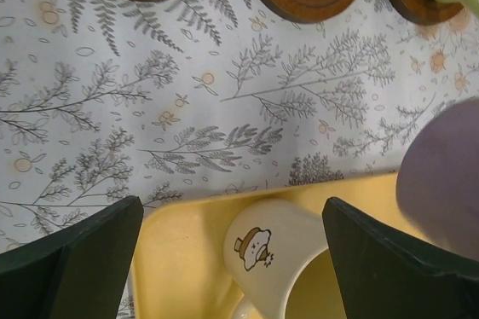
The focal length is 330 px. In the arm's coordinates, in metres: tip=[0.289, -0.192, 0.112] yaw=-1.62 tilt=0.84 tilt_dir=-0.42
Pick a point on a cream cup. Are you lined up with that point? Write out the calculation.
Cream cup: at (293, 270)
Where the gripper would land if lowered vertically: (181, 174)
Error right in the image ~ 0.038 m
Error up in the image ~ -0.041 m
Image right, in the arm's axes = (cos(yaw), sin(yaw)) = (cos(-1.62), sin(-1.62)) = (-0.049, -0.999)
Image up, in the arm's axes = (-sin(yaw), cos(yaw)) = (0.999, -0.049)
Move = error right * image right + error up * image up = 0.038 * (-0.049, -0.999) + (-0.041) * (0.999, -0.049) = (-0.043, -0.036) m
Goal = tip + move = (0.289, -0.192) + (-0.043, -0.036) = (0.246, -0.228) m
Length of the move = sqrt((-0.043)**2 + (-0.036)**2) = 0.056 m
Lined up (within 0.02 m)? 0.056 >= 0.02, so no
